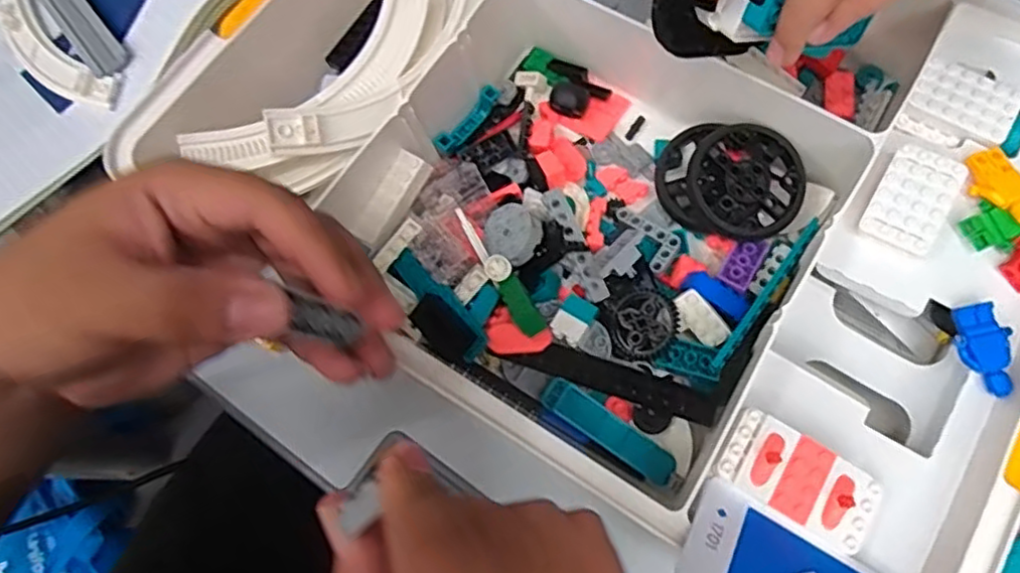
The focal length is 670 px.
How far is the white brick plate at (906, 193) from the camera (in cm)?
30.2
